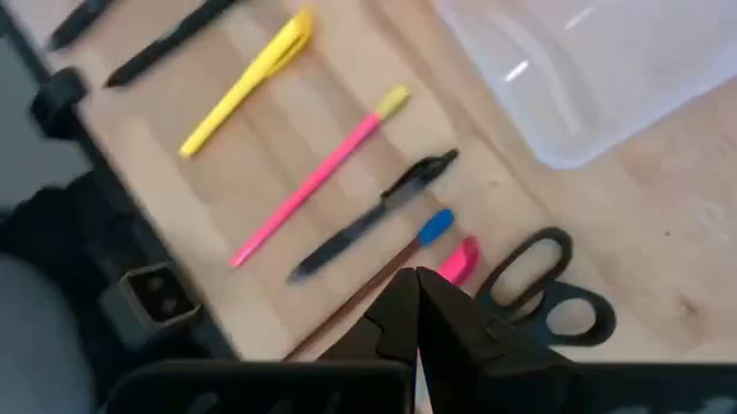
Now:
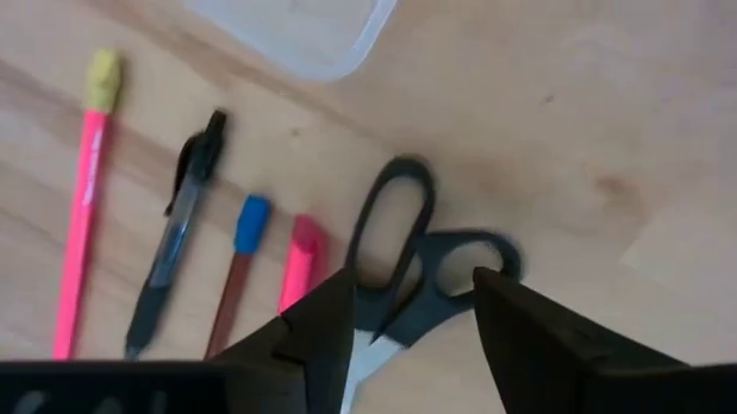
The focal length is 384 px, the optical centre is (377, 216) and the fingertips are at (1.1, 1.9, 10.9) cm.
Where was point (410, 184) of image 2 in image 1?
[554, 248]
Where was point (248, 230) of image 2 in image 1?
[432, 230]
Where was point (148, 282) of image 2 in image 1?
[342, 232]
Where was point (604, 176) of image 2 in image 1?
[687, 301]
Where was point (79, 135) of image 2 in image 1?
[355, 126]
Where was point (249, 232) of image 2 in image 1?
[431, 231]
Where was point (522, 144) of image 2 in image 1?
[639, 255]
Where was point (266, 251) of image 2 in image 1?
[431, 248]
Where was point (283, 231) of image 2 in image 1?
[451, 240]
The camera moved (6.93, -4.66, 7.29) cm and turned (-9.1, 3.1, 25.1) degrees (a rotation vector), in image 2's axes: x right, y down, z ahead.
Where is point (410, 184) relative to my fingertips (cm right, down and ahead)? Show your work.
In image 1: (554, 248)
Lens distortion: small
With the camera's turn undone = (554, 248) rotated by (9.1, -3.1, -25.1) degrees = (516, 116)
Parallax in x = 516 − 410 = 106 px
Pixels from centre = 516 − 377 = 139 px
Depth = (focal length × move right − pixels from centre × move ahead) ÷ parallax = (384 × 6.93 − 139 × 7.29) ÷ 106 = (2661.12 − 1013.31) ÷ 106 = 1647.81 ÷ 106 = 15.5 cm
Right of the camera = (x − centre x) × depth ÷ focal length = (410 − 377) × 15.5 ÷ 384 = 1.3 cm
Down from the camera = (y − centre y) × depth ÷ focal length = (184 − 216) × 15.5 ÷ 384 = -1.3 cm
Offset = (right, down, depth) − fingertips = (1.3, -1.3, 15.5) − (1.1, 1.9, 10.9) = (0.2, -3.2, 4.6) cm
Would closing now pinch that exact spot? no
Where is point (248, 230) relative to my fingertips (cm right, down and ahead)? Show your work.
In image 1: (432, 230)
Lens distortion: small
With the camera's turn undone = (432, 230) rotated by (9.1, -3.1, -25.1) degrees = (400, 150)
Parallax in x = 400 − 248 = 152 px
Pixels from centre = 400 − 377 = 23 px
Depth = (focal length × move right − pixels from centre × move ahead) ÷ parallax = (384 × 6.93 − 23 × 7.29) ÷ 152 = (2661.12 − 167.67) ÷ 152 = 2493.45 ÷ 152 = 16.4 cm
Right of the camera = (x − centre x) × depth ÷ focal length = (248 − 377) × 16.4 ÷ 384 = -5.5 cm
Down from the camera = (y − centre y) × depth ÷ focal length = (230 − 216) × 16.4 ÷ 384 = 0.6 cm
Offset = (right, down, depth) − fingertips = (-5.5, 0.6, 16.4) − (1.1, 1.9, 10.9) = (-6.6, -1.3, 5.5) cm
Would closing now pinch that exact spot? no
